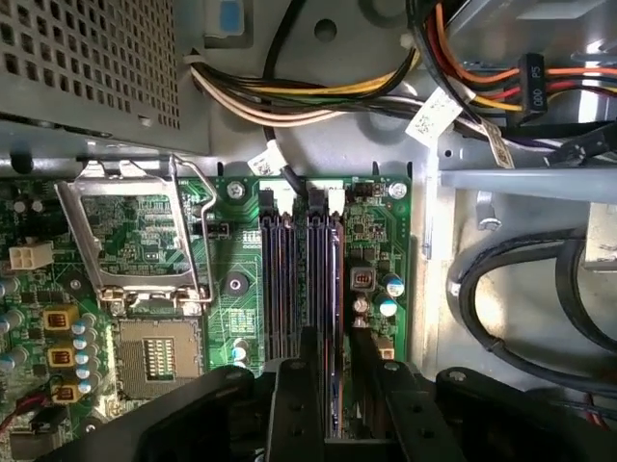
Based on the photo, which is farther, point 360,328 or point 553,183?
point 360,328

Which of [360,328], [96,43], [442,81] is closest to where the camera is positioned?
[96,43]

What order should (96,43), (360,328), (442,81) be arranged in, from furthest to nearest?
(360,328), (442,81), (96,43)

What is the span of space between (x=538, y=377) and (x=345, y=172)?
0.149 m

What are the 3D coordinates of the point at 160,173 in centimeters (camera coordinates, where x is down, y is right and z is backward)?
(-2.4, -5.7, -14.5)

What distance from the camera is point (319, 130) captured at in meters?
0.174

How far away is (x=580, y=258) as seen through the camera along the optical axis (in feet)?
0.563

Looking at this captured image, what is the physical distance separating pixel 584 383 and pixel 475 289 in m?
0.066

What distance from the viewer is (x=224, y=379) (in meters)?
0.103

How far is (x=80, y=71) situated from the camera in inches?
2.96

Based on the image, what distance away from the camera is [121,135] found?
0.092 m

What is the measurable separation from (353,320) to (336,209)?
53 mm

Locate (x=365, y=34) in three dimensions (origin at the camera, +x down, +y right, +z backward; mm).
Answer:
(-90, 25, -168)

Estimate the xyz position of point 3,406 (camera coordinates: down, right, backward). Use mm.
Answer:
(84, -150, -185)

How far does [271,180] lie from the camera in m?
0.167

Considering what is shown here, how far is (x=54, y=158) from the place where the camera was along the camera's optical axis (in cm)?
16.9

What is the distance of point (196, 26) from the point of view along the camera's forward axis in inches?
6.15

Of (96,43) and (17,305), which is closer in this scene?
(96,43)

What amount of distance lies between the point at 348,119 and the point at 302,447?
140 millimetres

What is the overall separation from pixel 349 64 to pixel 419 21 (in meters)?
0.058

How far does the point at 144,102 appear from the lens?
0.105 meters

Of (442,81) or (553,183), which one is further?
(442,81)

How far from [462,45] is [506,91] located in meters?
0.028
